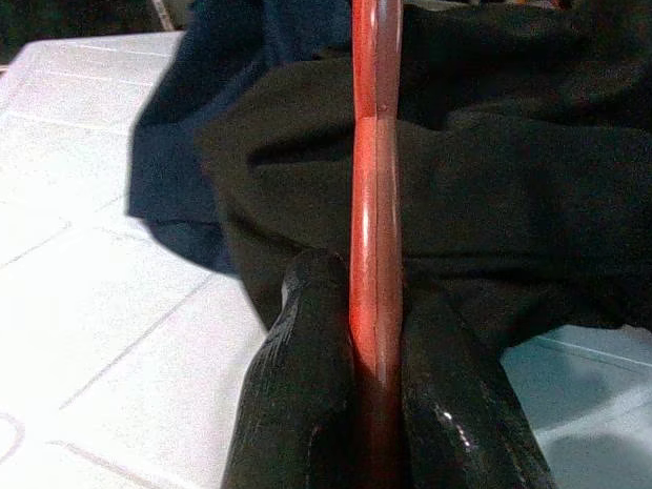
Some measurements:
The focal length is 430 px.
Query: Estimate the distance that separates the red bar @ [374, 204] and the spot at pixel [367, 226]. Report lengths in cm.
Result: 0.5 centimetres
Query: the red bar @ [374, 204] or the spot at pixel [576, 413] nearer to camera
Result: the red bar @ [374, 204]
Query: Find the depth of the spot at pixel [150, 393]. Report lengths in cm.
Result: 17.8 centimetres
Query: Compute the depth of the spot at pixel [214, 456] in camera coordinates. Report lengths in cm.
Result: 15.7 centimetres
